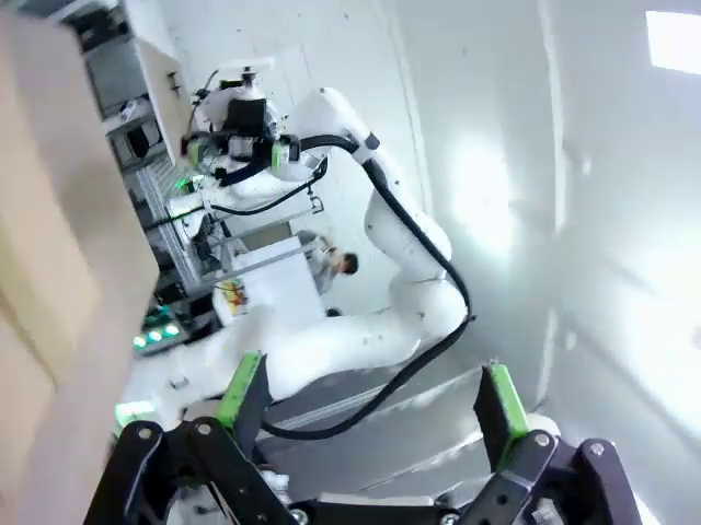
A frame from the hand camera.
- Camera-to-point @ (55, 275) range? Answer in a sentence.
- From the look of it, the point @ (55, 275) is 0.27 metres from the camera.
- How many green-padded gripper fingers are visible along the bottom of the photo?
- Two fingers.
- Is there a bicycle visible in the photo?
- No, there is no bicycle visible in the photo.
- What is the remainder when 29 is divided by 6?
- The remainder is 5.
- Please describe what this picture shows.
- The picture shows a tilted view of a bright, white-walled room with a white robotic arm carrying a black cable, a dark-haired person in the background, and black gripper fingers with green pads in the foreground.
- What distance is pixel (397, 148) from the camera at? Answer in a sentence.
- Measured from the camera, pixel (397, 148) is 3.07 metres away.
- Range to pixel (445, 424)? Answer in a sentence.
- The photo places pixel (445, 424) at a depth of 3.08 metres.
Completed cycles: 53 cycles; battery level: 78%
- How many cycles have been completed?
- A total of 53 cycles have been completed.
